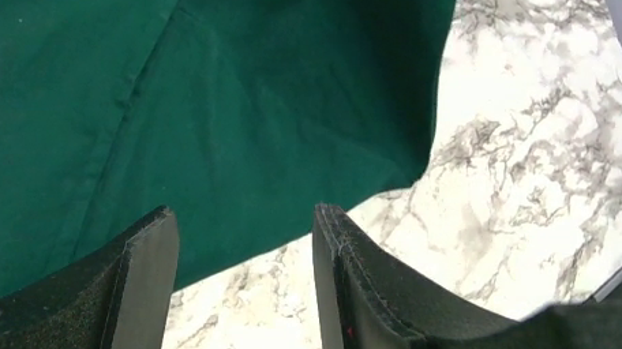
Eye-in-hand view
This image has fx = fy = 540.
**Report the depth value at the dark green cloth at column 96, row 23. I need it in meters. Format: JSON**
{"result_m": 0.291}

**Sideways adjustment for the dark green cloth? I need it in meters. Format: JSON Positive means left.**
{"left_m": 0.086}

